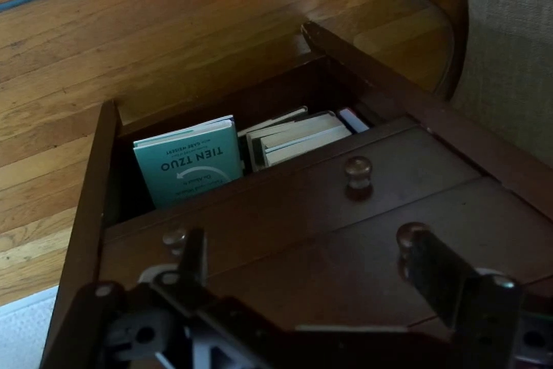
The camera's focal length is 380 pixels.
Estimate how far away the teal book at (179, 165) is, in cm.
61.4
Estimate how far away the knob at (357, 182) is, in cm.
36.3
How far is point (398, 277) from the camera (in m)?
0.28
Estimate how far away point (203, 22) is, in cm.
71.6
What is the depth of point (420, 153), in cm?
37.5
